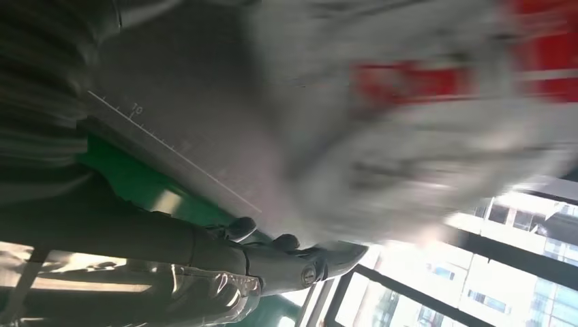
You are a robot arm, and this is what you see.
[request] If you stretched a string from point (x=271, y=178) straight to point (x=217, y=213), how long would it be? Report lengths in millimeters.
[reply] 70mm
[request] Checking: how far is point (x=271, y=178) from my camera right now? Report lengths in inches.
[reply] 12.4in
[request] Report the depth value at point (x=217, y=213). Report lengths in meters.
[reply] 0.277m
